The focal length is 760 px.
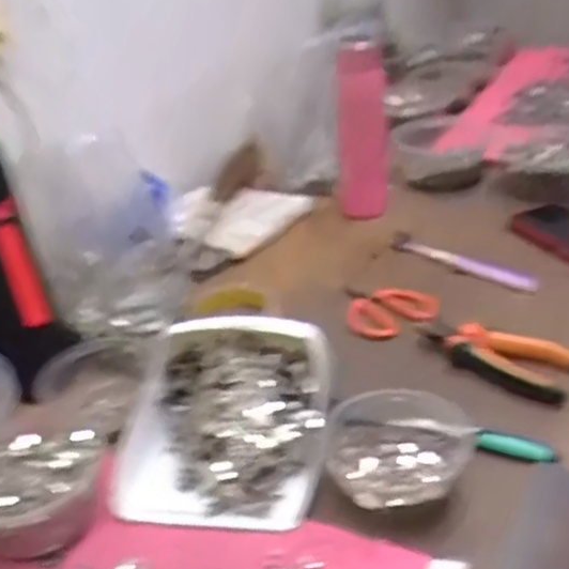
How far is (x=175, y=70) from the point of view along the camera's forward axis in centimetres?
108.3

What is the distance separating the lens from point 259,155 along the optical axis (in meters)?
1.14

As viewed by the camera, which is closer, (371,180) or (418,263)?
(418,263)

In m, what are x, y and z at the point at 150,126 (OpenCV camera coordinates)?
(-0.208, -0.244, 1.182)

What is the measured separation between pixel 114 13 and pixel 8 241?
0.54 m

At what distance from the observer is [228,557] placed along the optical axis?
0.52m

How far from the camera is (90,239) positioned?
74.6 centimetres

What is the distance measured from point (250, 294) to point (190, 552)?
338 mm

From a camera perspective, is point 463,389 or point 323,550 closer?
point 323,550

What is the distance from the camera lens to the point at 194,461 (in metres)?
0.58

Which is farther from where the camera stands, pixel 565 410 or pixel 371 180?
pixel 371 180

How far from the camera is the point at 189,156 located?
3.913 feet

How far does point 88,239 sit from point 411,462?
0.38 m

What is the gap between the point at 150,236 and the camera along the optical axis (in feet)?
2.49

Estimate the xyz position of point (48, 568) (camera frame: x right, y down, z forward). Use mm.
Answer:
(-165, 199, 521)

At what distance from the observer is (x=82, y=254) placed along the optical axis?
0.77 meters

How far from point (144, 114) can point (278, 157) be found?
0.23 meters

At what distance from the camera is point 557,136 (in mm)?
1027

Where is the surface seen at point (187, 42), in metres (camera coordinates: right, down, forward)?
(-0.133, -0.331, 1.049)

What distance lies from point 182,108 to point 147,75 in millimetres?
73

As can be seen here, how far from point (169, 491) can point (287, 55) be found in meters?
0.60

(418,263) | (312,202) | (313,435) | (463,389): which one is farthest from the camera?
(312,202)

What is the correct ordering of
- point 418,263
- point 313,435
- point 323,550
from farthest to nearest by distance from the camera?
point 418,263
point 313,435
point 323,550
